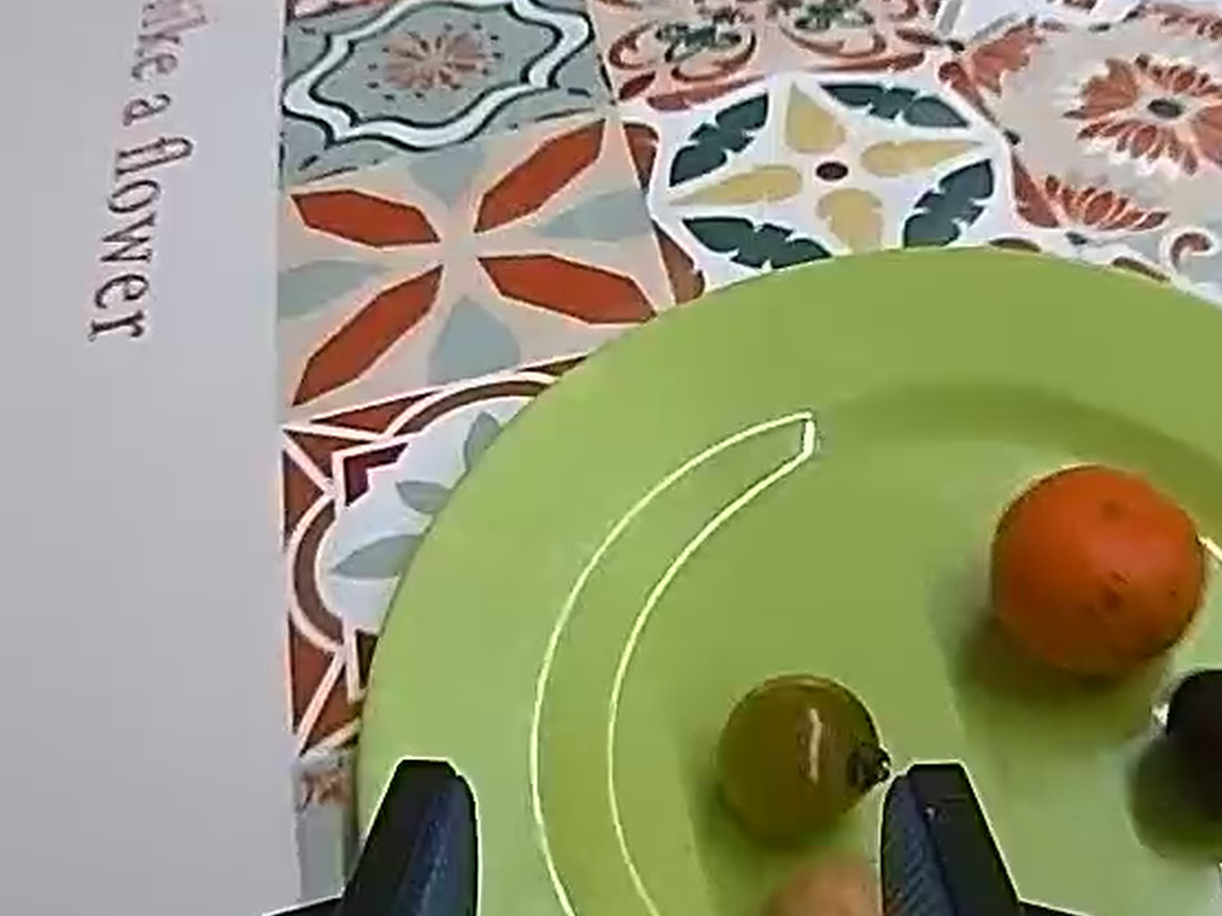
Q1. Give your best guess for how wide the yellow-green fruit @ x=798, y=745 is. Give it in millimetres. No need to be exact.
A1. 28

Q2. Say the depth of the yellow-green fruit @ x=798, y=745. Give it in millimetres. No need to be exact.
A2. 220

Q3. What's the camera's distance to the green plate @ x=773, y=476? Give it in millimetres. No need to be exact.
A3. 278

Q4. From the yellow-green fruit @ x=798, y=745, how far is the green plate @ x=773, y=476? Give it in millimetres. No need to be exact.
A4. 72

